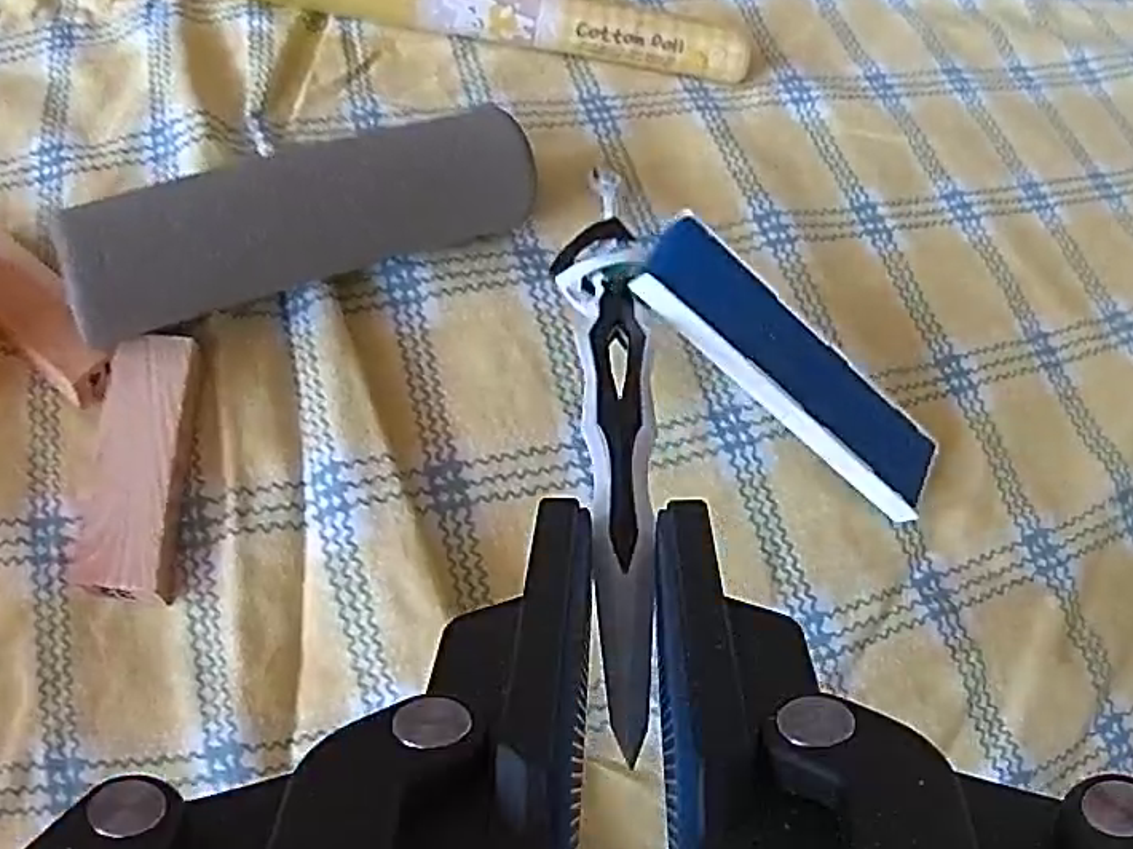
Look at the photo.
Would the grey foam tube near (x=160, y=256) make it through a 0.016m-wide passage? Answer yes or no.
No
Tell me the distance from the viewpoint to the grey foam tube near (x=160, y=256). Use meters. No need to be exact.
0.17
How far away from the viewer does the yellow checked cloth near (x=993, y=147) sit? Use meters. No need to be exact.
0.27
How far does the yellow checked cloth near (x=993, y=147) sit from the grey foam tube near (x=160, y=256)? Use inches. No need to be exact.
9
